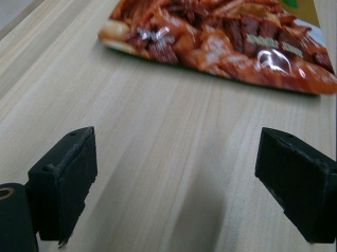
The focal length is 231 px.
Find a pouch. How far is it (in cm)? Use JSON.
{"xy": [228, 42], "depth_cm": 15.7}
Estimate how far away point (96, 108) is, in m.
0.14
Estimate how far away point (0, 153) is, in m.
0.12
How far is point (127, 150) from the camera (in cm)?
12.8
